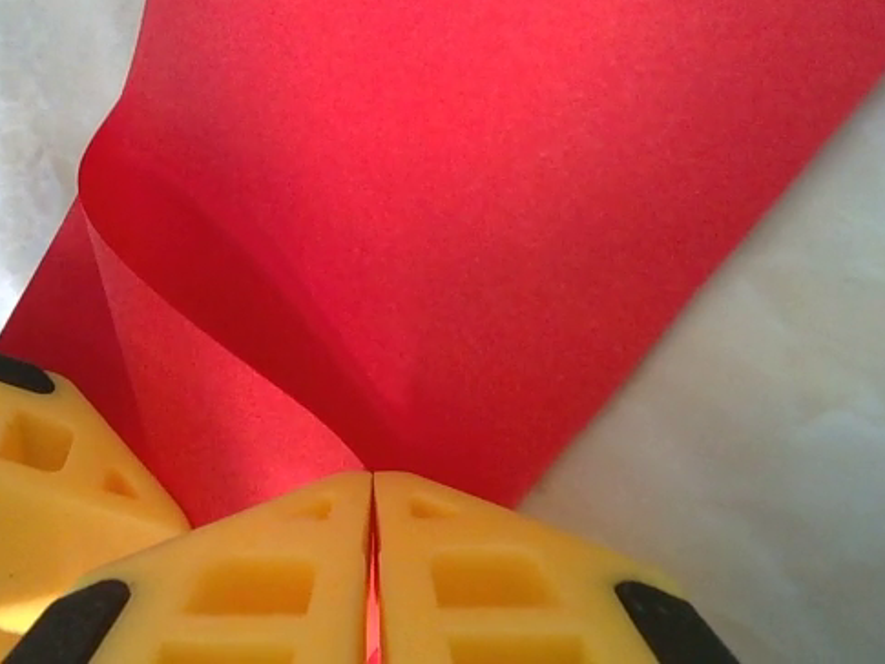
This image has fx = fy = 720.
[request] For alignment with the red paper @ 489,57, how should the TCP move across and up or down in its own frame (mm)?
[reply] The gripper should go 12 mm right and 56 mm up.
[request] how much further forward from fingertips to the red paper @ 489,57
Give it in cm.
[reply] Close to 0.9 cm.
